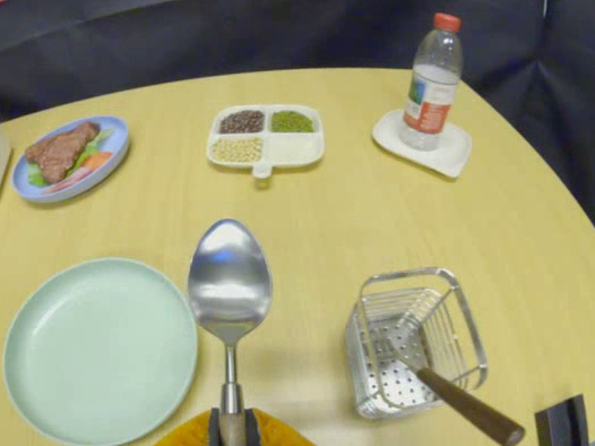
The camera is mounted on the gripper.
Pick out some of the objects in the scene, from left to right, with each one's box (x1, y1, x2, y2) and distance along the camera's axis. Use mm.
- blue oval plate: [11, 117, 130, 204]; 540 mm
- brown meat: [25, 122, 100, 183]; 491 mm
- white divided tray: [206, 104, 325, 179]; 467 mm
- metal wire basket: [346, 267, 488, 419]; 285 mm
- clear plastic bottle: [398, 12, 463, 151]; 351 mm

